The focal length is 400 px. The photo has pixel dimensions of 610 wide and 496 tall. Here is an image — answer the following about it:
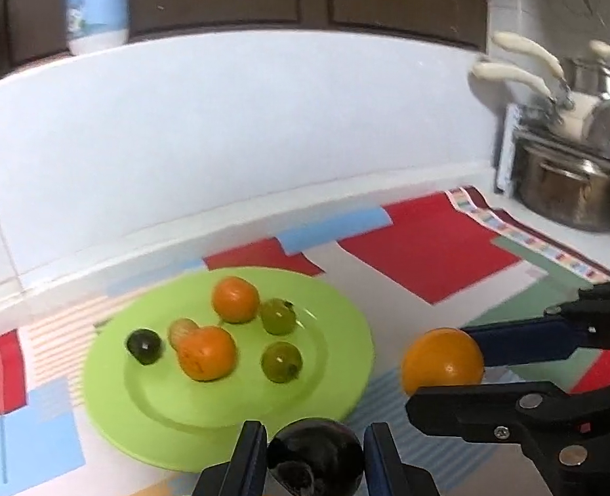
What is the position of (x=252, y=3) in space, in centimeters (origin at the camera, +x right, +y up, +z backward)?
(-6.1, 29.5, -41.4)

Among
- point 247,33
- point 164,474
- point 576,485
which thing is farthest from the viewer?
point 247,33

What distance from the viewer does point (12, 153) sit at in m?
0.28

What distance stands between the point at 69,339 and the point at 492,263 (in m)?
0.45

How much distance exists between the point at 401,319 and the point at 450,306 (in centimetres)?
5.5

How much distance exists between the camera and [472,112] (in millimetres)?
586

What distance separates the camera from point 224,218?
0.42 meters

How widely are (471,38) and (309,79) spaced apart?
39.8cm

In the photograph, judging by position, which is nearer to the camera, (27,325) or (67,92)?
(67,92)

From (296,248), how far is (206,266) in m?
0.10

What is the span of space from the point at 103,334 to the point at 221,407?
126mm

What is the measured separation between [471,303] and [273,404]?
0.22 metres

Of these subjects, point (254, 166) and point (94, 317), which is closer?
point (94, 317)

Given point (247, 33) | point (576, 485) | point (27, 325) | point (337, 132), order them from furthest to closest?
point (337, 132), point (247, 33), point (27, 325), point (576, 485)

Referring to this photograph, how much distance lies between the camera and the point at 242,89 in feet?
1.27

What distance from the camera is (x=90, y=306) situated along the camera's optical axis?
0.34 m

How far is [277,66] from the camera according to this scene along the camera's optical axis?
1.299ft

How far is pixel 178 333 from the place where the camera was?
287mm

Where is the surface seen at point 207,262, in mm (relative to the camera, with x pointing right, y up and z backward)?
(-99, -13, -405)

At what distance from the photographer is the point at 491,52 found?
636 millimetres

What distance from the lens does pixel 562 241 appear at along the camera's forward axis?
19.43 inches

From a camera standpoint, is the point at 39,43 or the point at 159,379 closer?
the point at 159,379

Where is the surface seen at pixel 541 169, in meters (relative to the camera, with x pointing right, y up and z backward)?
(0.365, 0.140, -0.550)
